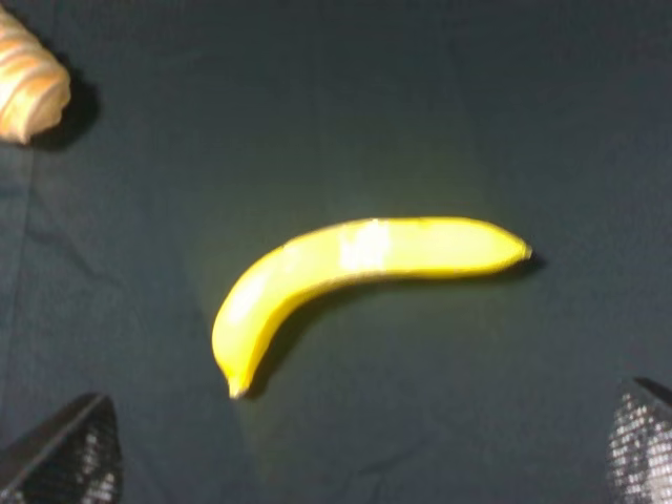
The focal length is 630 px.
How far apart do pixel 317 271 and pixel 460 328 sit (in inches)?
3.65

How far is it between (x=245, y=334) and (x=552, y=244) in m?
0.19

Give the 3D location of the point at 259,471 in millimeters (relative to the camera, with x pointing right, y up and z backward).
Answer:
(-42, -124, -366)

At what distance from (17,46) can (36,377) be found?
0.707 feet

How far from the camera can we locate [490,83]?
42.2cm

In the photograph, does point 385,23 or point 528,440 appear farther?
point 385,23

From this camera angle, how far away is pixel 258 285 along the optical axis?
1.184ft

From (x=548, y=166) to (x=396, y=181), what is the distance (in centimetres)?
9.5

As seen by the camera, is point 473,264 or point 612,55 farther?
point 612,55

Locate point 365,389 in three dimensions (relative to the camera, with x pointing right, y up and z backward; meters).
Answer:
(0.019, -0.078, -0.373)

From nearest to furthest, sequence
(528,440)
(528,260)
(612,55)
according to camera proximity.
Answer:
(528,440)
(528,260)
(612,55)

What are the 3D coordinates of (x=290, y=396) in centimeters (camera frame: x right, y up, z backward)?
(-2.6, -8.3, -37.7)

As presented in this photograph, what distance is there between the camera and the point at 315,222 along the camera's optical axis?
0.41 metres

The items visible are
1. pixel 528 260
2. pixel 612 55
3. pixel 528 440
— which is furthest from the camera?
pixel 612 55

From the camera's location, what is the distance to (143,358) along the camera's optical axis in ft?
1.29

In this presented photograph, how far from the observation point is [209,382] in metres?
0.39

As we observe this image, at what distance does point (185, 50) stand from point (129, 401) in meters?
0.25

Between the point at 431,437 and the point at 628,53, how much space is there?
278 mm

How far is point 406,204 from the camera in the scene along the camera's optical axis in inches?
15.90

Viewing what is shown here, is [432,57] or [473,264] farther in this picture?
[432,57]

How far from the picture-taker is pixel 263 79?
445mm

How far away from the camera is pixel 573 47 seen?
422 millimetres

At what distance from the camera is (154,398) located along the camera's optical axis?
0.39 meters
